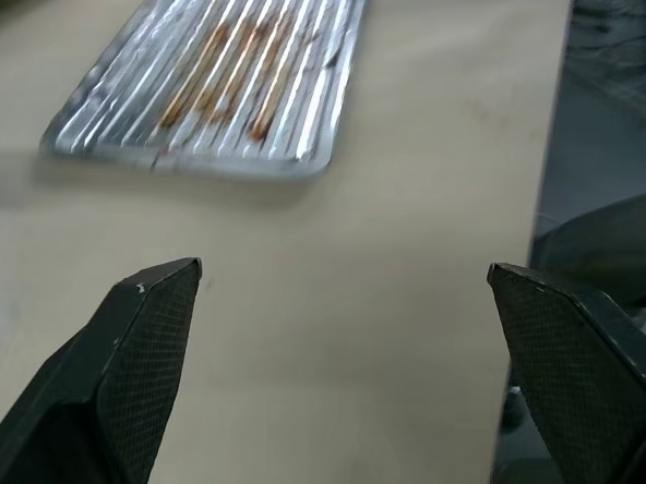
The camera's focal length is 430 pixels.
[request] Which sits closer to the camera, the spot at column 174, row 75 or the spot at column 543, row 295, in this frame?
[reply] The spot at column 543, row 295.
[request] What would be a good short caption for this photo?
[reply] Open gripper near a stained foil tray
[request] Would the spot at column 546, row 116 be more than 20 inches from the camera in this shot? Answer yes or no.
[reply] No.
[request] Is the spot at column 303, row 257 further away from the camera than the spot at column 469, row 100? Answer yes or no.
[reply] No.
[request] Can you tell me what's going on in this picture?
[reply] A gripper's two dark, textured fingers reach in from the lower corners over a pale tabletop. Near the top left sits a shiny, ridged metallic tray with brownish stains on it. Past the table's right edge there is a dark, cluttered-looking background.
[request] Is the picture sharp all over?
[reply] No, it looks rather soft and a bit blurry, especially in the background.
[request] What depth does the camera see the spot at column 92, row 473 at? Give it in inches.
[reply] 2.3 inches.
